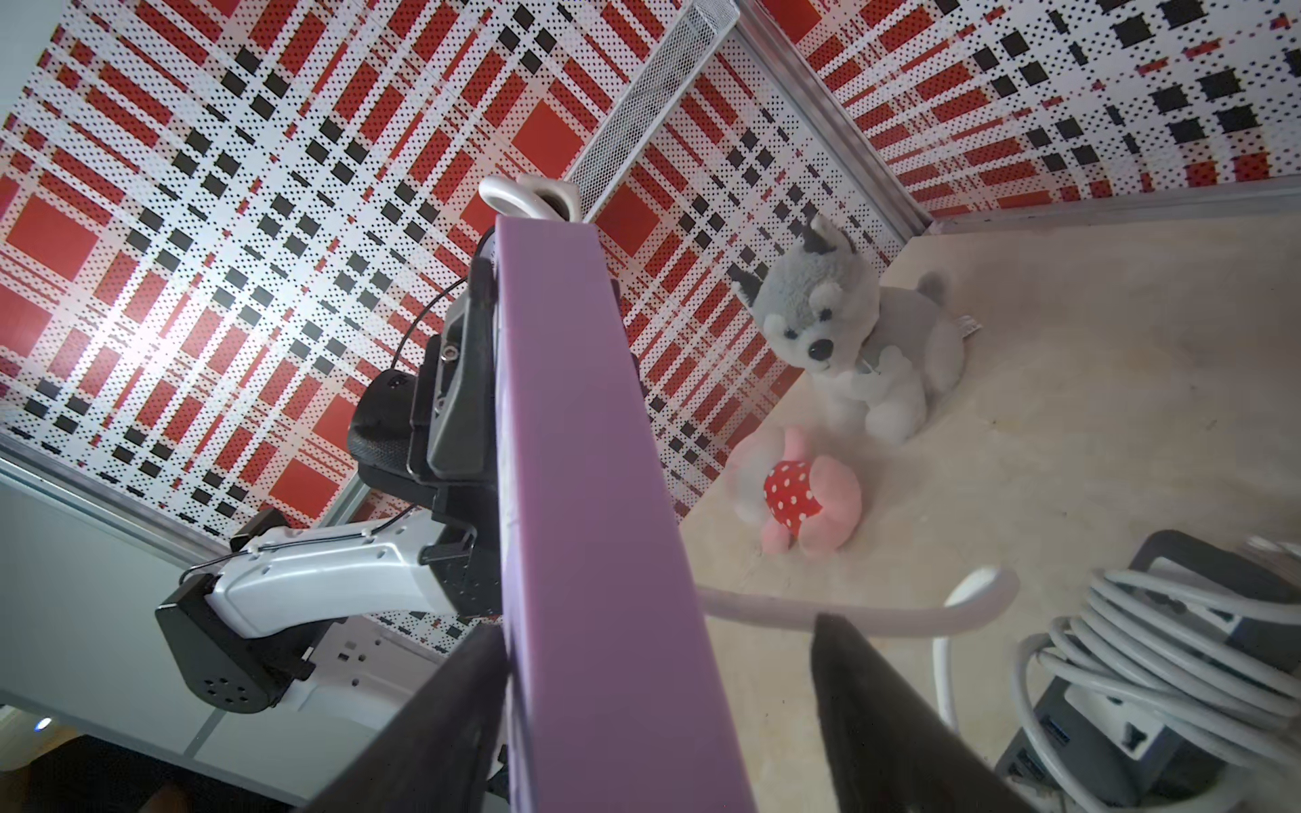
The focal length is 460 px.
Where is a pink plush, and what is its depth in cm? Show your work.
Pixel: (793, 489)
Edges: (754, 433), (834, 550)
Span in the image = sqrt((834 - 754)^2 + (550 - 433)^2) = 142 px
Physical span ≈ 15.2 cm
Distance = focal length * physical span / span in the image = 460 * 15.2 / 142 = 49.2 cm
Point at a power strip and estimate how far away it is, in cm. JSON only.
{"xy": [1131, 760], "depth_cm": 20.9}
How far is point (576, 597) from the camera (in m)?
0.082
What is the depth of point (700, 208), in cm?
67.5
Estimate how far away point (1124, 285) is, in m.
0.386
